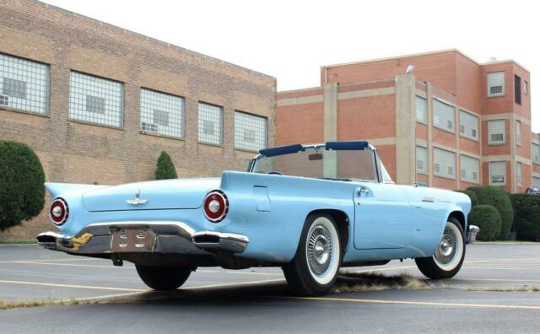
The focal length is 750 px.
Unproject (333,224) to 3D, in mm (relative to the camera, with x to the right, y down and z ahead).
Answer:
(627, 569, 7398)

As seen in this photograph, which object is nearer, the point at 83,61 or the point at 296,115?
the point at 83,61

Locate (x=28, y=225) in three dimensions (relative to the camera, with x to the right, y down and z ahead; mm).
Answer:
(-8587, 2083, 26719)

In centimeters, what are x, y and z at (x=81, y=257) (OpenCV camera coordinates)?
(-409, 197, 1631)

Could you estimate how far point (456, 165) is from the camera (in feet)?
164

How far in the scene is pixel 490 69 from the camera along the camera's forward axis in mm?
55812

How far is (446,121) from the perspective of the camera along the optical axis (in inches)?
1934

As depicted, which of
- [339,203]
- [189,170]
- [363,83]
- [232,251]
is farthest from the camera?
[363,83]

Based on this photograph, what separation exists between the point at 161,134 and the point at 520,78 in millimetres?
34066

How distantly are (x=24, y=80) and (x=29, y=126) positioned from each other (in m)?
1.64

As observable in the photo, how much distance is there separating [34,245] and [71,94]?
781cm

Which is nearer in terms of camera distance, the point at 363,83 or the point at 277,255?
the point at 277,255

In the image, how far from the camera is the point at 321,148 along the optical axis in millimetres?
8961

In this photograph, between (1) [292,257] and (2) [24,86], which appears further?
(2) [24,86]

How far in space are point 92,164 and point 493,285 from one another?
22975mm

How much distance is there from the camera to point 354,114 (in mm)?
47062

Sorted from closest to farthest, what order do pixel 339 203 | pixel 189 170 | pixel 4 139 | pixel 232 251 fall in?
1. pixel 232 251
2. pixel 339 203
3. pixel 4 139
4. pixel 189 170

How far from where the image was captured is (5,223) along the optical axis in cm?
2419

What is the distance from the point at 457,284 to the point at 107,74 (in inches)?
935

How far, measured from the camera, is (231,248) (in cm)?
612

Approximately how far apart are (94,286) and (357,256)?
10.5ft

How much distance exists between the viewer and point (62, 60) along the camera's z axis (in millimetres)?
28281

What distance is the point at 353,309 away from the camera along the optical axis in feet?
20.4
